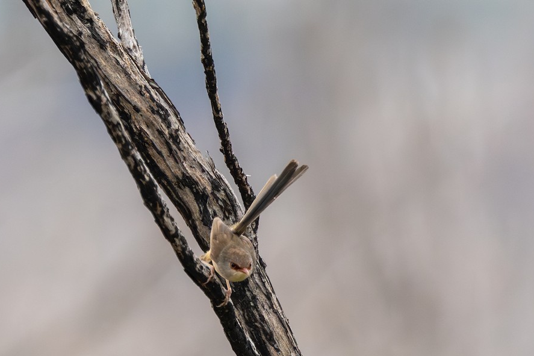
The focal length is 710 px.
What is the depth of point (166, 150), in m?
0.420
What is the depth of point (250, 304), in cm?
43.4
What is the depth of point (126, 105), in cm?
41.5
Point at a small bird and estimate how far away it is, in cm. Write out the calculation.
Location: (232, 238)
Endpoints: (206, 283), (293, 159)
Size in the image = √((293 − 206)² + (283 − 159)²) = 151 px
Real size ≈ 8.5 cm
Depth = focal length × real size / size in the image = 710 × 8.5 / 151 = 40.0 cm
